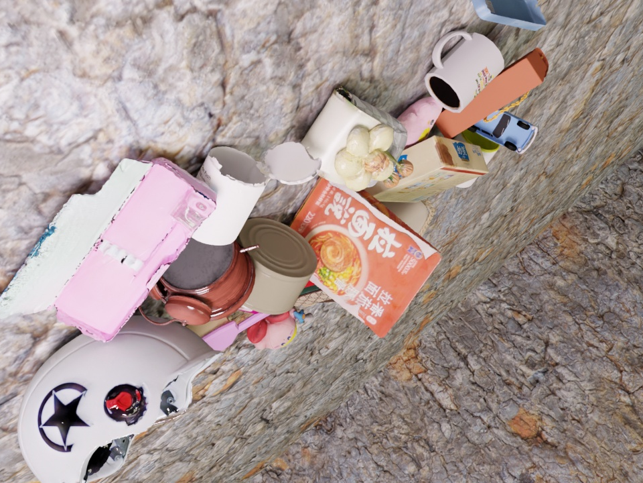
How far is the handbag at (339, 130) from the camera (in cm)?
82.6
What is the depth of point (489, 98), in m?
0.960
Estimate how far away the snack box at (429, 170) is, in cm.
105.1
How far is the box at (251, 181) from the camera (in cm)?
73.3
